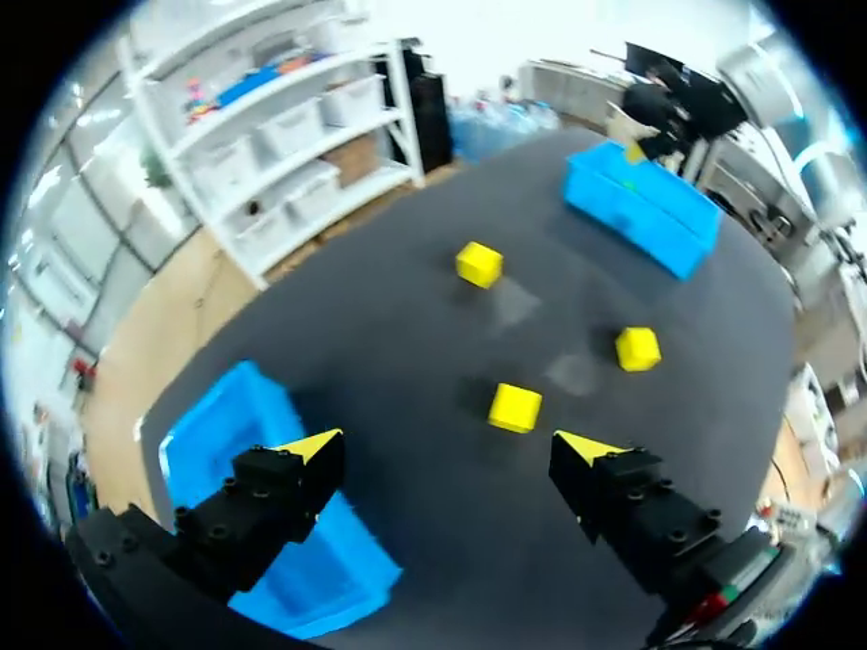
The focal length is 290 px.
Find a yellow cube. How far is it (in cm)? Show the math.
Pixel: (516, 405)
Opposite edges: (508, 430), (521, 388)
Size in pixels = √((521 − 508)² + (430 − 388)²) = 44 px
True size ≈ 3.4 cm
Distance = focal length × true size / size in pixels = 290 × 3.4 / 44 = 22.4 cm
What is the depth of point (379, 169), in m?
1.507
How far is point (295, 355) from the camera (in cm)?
28.7
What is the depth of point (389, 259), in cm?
34.4
